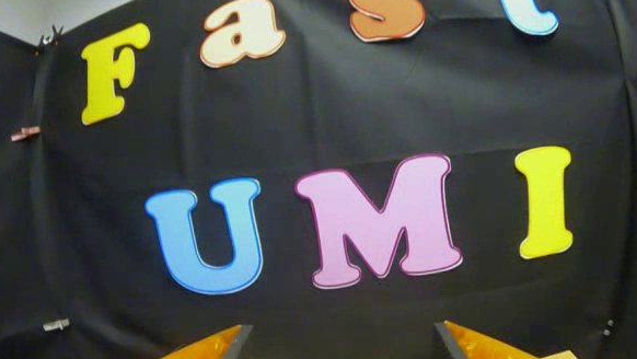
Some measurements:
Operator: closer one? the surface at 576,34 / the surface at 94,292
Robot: The surface at 576,34.
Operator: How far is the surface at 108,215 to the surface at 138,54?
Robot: Around 21.0 in.
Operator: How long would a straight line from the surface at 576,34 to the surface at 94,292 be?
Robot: Around 65.8 in.
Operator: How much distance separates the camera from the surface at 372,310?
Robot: Around 31.4 in.
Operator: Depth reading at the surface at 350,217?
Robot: Around 31.5 in.
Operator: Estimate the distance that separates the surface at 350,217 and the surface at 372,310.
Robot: Around 10.5 in.
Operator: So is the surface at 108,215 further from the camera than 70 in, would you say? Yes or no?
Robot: No.
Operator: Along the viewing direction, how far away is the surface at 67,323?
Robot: Around 35.1 in.
